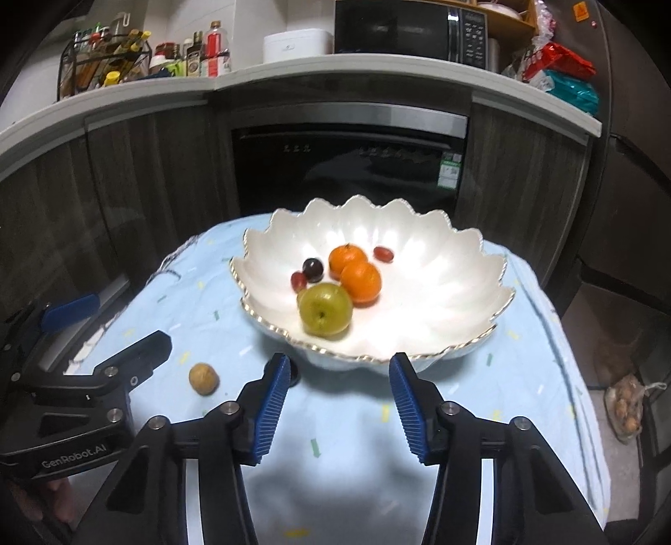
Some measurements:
What's smaller in real life, the green apple or the small brown round fruit at <204, 378>? Answer: The small brown round fruit.
Which way along the image's horizontal axis does the small brown round fruit at <204, 378> need to go to meet the green apple? Reply with left or right. Answer: Right.
quick depth q: does the white scalloped bowl at <440, 294> need to go farther from the cam or closer to the cam to get to the small brown round fruit at <204, 378>? Answer: Closer.
